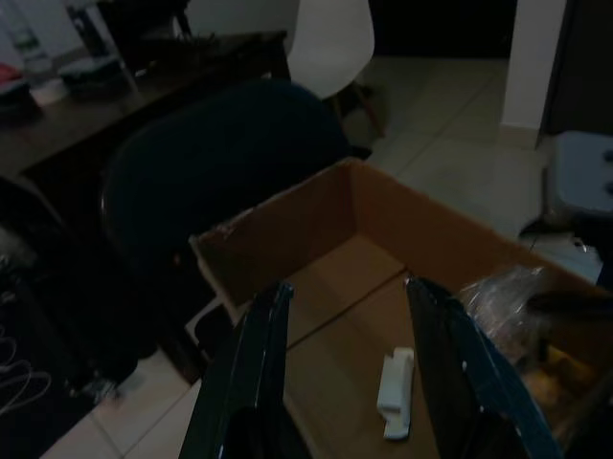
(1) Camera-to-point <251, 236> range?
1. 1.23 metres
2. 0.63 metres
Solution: 2
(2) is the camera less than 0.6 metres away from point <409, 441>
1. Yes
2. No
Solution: 1
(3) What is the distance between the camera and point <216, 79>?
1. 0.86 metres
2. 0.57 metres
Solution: 1
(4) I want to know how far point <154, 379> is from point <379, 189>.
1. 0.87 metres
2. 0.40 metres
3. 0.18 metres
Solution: 1
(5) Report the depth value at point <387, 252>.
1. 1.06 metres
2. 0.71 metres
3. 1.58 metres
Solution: 2
